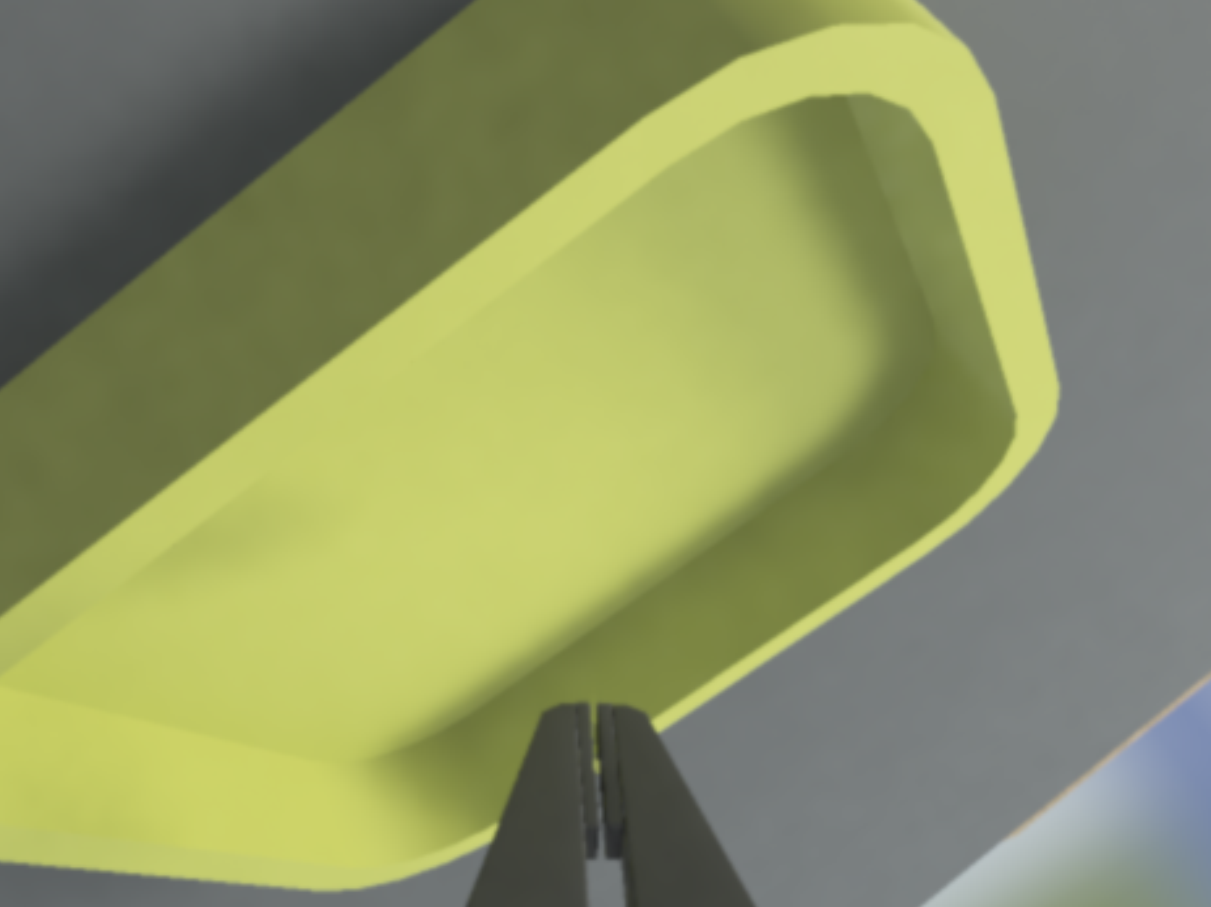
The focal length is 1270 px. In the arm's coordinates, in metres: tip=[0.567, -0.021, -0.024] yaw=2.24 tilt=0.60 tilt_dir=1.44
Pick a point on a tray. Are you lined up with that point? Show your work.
Tray: at (508, 463)
Spot straight below the gripper: (471, 492)
Gap right in the image ~ 0.005 m
Gap up in the image ~ 0.003 m
Image right, in the arm's axes = (cos(yaw), sin(yaw)) = (cos(2.24), sin(2.24)) = (-0.620, 0.784)
Image up, in the arm's axes = (-sin(yaw), cos(yaw)) = (-0.784, -0.620)
Move = gap right * image right + gap up * image up = 0.005 * (-0.620, 0.784) + 0.003 * (-0.784, -0.620) = (-0.005, 0.002) m
Target = tip + move = (0.567, -0.021) + (-0.005, 0.002) = (0.562, -0.019) m
Length of the move = sqrt((-0.005)**2 + 0.002**2) = 0.005 m
Lined up (within 0.02 m)? 0.005 < 0.02, so yes
